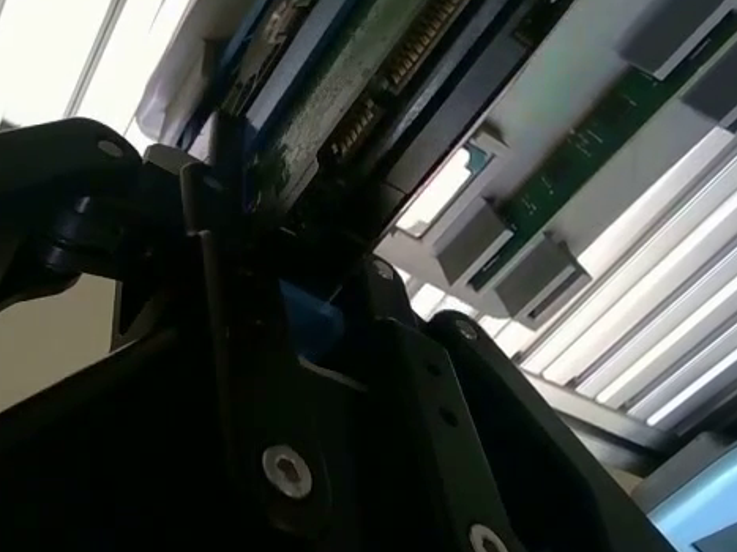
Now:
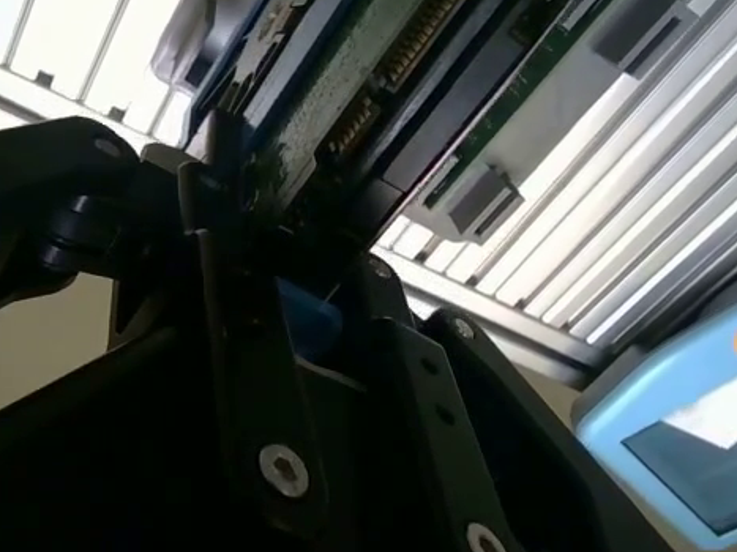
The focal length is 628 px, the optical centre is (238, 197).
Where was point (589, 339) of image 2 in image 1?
[650, 421]
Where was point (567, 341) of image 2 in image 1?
[624, 422]
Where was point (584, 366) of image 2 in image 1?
[644, 449]
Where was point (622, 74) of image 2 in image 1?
[714, 129]
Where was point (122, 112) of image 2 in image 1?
hidden
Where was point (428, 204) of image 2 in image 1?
[475, 284]
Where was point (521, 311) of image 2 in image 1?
[572, 390]
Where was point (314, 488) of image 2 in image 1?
on the gripper
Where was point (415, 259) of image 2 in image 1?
hidden
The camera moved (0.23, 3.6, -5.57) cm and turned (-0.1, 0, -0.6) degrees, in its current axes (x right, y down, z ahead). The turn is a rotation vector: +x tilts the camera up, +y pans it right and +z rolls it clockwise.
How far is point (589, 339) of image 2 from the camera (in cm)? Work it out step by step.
Same point in image 1: (650, 421)
Lens distortion: small
With the camera's turn undone = (650, 421) rotated by (0.1, 0, 0.6) degrees = (647, 424)
Parallax in y = 424 − 339 = 85 px
Pixels from centre = 424 − 197 = 227 px
Depth = (focal length × move down − pixels from centre × move ahead) ÷ parallax = (628 × 3.6 − 227 × (-5.57)) ÷ 85 = (2260.8 − (-1264.39)) ÷ 85 = 3525.19 ÷ 85 = 41.5 cm
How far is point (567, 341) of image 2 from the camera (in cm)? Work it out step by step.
Same point in image 1: (624, 422)
Lens distortion: small
With the camera's turn undone = (624, 422) rotated by (0.1, 0, 0.6) degrees = (621, 425)
Parallax in y = 425 − 341 = 84 px
Pixels from centre = 425 − 197 = 228 px
Depth = (focal length × move down − pixels from centre × move ahead) ÷ parallax = (628 × 3.6 − 228 × (-5.57)) ÷ 84 = (2260.8 − (-1269.96)) ÷ 84 = 3530.76 ÷ 84 = 42.0 cm
